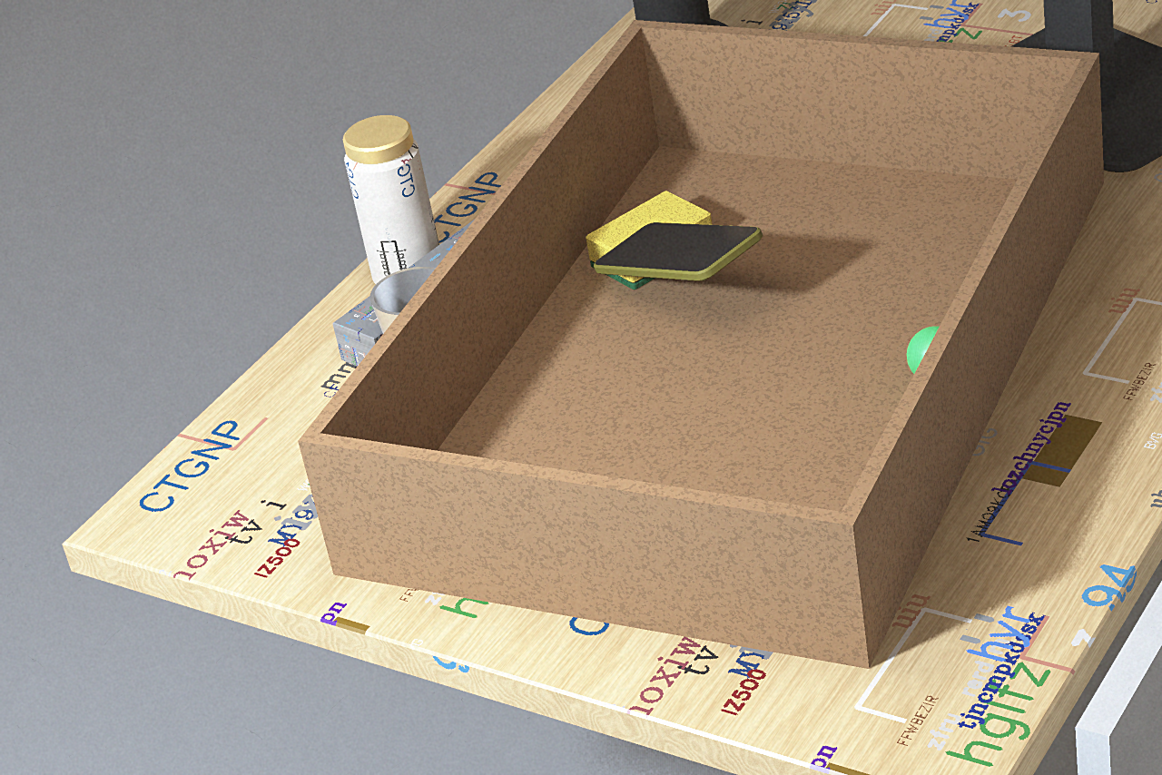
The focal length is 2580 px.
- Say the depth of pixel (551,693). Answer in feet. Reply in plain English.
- Its depth is about 6 ft.
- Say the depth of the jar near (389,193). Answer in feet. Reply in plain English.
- Its depth is about 7 ft.
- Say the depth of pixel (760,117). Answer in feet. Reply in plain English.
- Its depth is about 7 ft.
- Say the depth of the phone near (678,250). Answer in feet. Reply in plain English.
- Its depth is about 7 ft.
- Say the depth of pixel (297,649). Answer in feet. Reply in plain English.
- Its depth is about 10 ft.
